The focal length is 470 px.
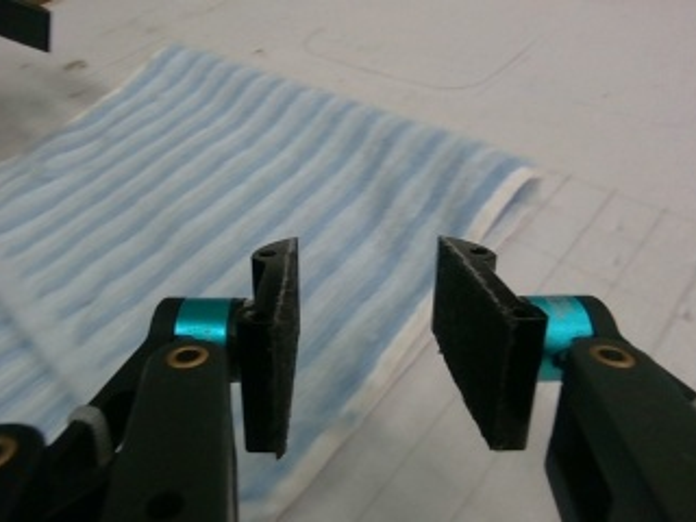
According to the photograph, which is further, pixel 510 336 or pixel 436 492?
pixel 436 492

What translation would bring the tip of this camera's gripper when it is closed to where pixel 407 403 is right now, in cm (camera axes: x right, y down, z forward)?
(1.7, 3.9, 3.9)

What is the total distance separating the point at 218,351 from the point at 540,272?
5.71 inches

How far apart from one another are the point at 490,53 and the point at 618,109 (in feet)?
0.291

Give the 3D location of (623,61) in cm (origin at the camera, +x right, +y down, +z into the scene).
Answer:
(15.4, -11.2, 27.3)

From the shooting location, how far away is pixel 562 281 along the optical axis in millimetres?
178

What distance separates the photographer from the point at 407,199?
0.214m

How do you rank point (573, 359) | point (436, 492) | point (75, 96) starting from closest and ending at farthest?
point (573, 359) → point (436, 492) → point (75, 96)

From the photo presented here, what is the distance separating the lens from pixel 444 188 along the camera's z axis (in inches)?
8.47

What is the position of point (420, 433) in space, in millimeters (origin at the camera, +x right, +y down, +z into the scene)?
(22, 53, 145)

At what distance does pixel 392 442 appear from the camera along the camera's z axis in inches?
5.67

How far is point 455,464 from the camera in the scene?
13.8 cm

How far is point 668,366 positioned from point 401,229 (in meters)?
0.102

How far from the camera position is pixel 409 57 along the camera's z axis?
305 mm

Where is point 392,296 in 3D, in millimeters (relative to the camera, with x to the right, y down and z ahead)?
(16, 13, 176)

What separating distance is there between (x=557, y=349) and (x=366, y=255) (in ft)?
0.386

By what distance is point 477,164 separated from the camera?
21.4 centimetres

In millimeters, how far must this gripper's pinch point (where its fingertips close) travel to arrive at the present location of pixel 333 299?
67

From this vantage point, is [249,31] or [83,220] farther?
[249,31]

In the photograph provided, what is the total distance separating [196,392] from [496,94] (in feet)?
0.833

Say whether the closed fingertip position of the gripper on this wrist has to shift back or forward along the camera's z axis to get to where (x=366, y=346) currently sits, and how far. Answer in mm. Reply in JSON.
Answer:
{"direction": "forward", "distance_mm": 51}

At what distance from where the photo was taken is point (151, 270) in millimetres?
202

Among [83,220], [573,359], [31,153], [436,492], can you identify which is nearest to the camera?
[573,359]

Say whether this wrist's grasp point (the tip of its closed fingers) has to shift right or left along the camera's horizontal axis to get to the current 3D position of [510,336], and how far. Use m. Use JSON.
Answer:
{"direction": "right", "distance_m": 0.023}

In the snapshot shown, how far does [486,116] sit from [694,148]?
92 millimetres

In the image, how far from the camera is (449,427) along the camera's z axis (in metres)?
0.145

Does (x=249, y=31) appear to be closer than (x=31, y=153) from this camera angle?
No
